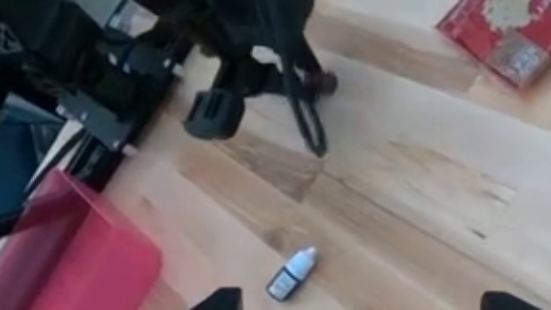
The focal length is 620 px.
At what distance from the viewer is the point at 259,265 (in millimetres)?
522

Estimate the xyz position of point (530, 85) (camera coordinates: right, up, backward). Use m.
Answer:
(0.177, 0.048, -0.427)

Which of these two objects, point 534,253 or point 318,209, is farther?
point 318,209

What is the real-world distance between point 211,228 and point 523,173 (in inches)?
11.49

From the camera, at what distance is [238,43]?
48.9cm

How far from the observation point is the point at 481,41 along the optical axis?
1.492 feet

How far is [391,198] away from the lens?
1.516ft

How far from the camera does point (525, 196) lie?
39.3 centimetres

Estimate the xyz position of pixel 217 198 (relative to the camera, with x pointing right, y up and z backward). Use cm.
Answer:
(-5.5, -4.2, -59.8)

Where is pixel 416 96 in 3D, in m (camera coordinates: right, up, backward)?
(0.111, 0.045, -0.491)

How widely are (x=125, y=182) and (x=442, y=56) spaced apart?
39.3 cm

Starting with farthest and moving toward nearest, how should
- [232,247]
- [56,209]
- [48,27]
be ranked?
[56,209] → [48,27] → [232,247]

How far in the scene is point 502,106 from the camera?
1.425 ft

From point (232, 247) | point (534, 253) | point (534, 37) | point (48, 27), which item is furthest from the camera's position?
point (48, 27)

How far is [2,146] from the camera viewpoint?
1.712 metres

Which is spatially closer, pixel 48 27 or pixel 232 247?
pixel 232 247

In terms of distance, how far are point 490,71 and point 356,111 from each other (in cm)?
11.7

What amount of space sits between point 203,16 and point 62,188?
1.066ft

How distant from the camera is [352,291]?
1.468ft

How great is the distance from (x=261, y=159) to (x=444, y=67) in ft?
0.614

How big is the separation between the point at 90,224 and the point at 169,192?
0.117 meters

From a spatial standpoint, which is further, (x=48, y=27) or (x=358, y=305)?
(x=48, y=27)

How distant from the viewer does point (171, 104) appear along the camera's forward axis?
2.380 feet
